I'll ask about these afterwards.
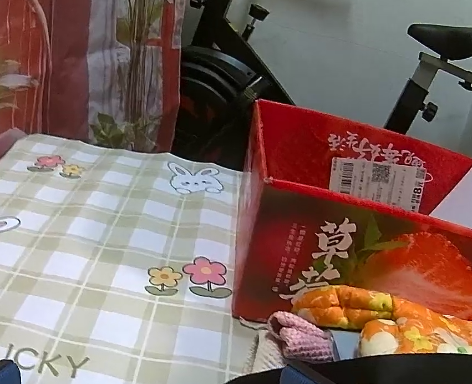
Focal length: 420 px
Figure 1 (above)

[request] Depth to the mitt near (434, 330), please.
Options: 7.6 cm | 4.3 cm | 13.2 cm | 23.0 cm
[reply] 23.0 cm
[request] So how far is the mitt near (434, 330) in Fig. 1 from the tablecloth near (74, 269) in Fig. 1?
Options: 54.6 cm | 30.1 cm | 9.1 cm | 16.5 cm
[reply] 30.1 cm
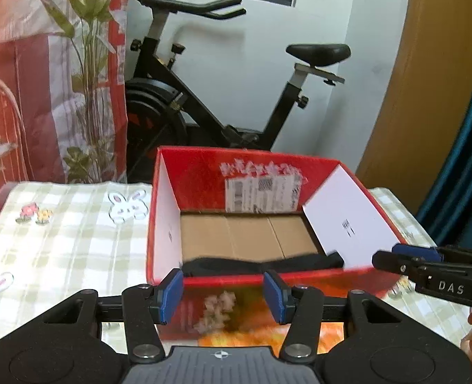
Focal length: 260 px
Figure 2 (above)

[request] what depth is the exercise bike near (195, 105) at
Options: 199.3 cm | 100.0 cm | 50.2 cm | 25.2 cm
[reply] 100.0 cm
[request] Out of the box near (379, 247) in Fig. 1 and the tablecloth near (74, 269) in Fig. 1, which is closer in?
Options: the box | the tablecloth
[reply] the box
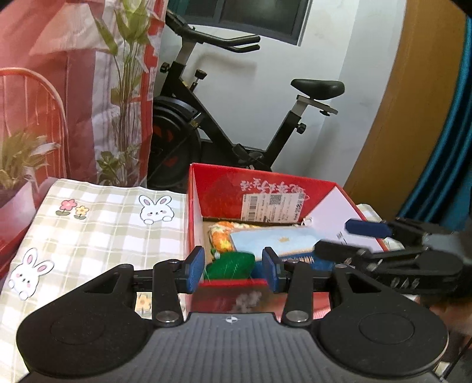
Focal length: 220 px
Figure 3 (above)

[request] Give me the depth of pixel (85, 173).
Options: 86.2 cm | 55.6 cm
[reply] 55.6 cm
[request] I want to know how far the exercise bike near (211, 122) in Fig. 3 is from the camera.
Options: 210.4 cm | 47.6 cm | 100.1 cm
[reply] 100.1 cm
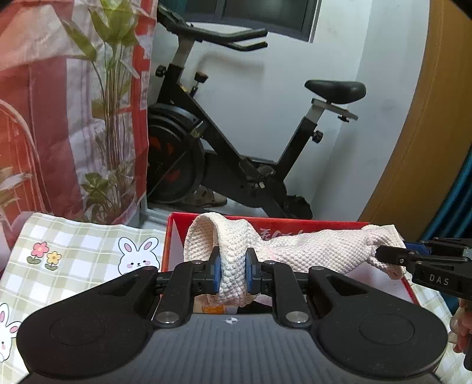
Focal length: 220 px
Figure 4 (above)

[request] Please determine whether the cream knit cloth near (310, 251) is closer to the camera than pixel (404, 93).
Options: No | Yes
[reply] Yes
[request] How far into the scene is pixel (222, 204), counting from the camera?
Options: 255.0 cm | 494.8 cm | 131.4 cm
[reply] 131.4 cm
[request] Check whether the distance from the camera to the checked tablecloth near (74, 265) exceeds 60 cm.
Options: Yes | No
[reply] No
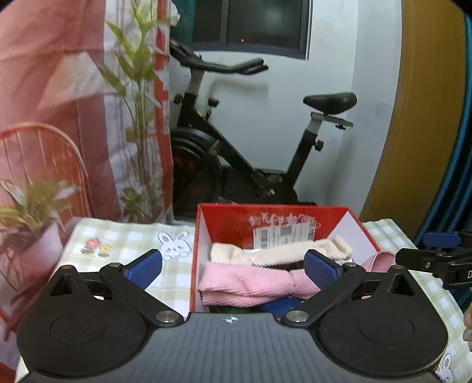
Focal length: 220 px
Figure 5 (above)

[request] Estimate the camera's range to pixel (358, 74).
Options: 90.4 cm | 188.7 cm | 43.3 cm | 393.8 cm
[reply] 90.4 cm
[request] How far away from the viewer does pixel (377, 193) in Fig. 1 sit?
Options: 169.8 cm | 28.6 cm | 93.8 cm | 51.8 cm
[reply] 51.8 cm
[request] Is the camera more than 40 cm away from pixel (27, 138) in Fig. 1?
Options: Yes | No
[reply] Yes
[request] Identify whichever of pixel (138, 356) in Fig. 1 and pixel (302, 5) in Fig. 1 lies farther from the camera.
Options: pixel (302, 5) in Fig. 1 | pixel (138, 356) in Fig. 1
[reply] pixel (302, 5) in Fig. 1
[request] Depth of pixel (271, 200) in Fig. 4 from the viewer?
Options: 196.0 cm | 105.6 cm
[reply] 105.6 cm
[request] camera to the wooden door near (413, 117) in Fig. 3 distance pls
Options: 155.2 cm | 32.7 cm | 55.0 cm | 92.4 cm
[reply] 55.0 cm
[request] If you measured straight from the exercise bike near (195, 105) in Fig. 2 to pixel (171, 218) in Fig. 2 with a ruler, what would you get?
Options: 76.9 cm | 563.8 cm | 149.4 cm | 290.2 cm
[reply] 76.9 cm
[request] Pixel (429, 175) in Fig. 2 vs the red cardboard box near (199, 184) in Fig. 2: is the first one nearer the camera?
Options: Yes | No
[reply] No
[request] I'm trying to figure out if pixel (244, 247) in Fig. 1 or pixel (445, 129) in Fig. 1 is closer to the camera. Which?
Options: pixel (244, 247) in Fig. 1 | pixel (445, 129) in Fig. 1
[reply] pixel (244, 247) in Fig. 1
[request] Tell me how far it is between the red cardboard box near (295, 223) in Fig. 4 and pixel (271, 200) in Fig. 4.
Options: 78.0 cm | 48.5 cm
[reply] 78.0 cm
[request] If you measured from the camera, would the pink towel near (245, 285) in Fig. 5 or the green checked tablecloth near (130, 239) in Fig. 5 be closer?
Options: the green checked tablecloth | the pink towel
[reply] the pink towel
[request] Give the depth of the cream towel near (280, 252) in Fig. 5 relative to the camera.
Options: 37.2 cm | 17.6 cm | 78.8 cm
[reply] 37.2 cm
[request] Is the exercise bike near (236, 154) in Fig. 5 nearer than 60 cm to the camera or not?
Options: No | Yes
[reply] No
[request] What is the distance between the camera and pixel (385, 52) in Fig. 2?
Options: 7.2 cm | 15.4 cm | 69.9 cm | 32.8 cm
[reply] 69.9 cm
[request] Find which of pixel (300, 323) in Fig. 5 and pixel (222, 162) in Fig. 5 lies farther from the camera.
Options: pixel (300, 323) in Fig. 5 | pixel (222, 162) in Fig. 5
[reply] pixel (222, 162) in Fig. 5
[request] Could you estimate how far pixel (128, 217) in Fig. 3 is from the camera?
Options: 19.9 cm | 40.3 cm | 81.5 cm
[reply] 40.3 cm
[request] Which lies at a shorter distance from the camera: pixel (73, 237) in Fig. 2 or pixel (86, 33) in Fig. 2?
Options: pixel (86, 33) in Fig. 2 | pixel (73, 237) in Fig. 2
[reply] pixel (73, 237) in Fig. 2
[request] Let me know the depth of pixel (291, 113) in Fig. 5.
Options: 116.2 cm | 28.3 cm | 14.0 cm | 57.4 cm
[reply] 116.2 cm
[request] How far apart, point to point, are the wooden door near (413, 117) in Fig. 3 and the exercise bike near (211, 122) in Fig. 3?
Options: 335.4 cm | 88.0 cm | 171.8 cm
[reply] 88.0 cm
